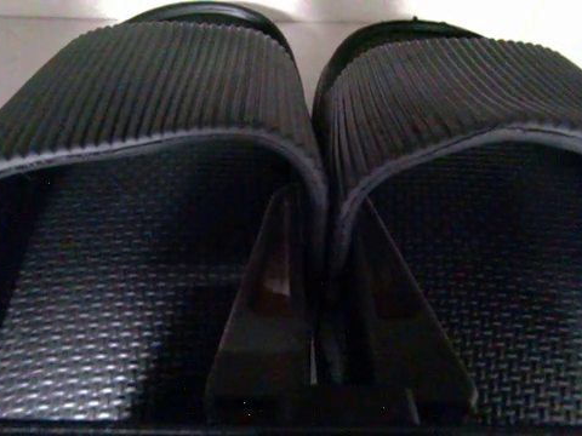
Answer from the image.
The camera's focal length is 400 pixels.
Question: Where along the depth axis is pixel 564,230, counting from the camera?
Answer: Approx. 20.9 cm.

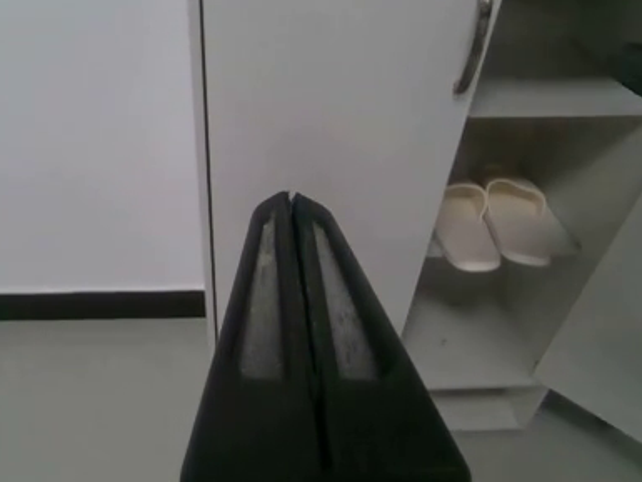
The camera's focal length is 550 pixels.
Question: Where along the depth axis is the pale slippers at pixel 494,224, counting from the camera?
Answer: Approx. 70.7 cm.

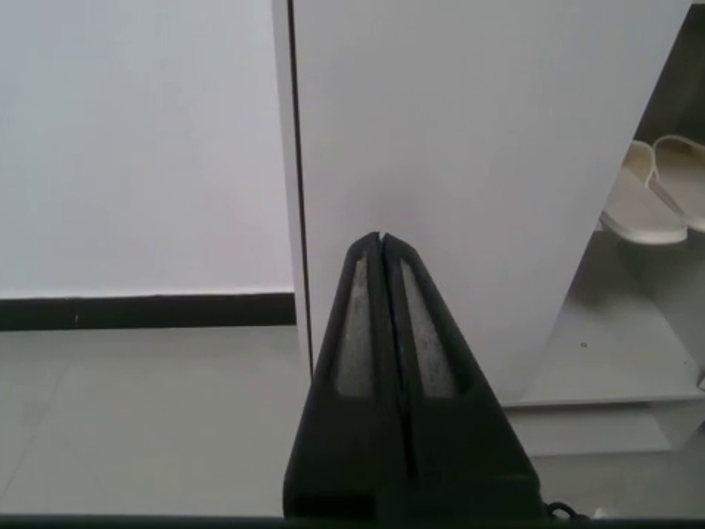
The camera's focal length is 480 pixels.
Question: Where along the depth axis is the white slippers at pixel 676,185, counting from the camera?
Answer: Approx. 46.2 cm.

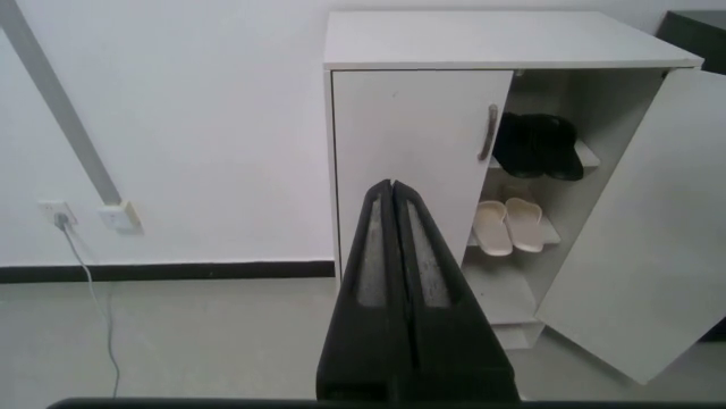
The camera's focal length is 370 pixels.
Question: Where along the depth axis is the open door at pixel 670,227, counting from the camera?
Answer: Approx. 54.7 cm.

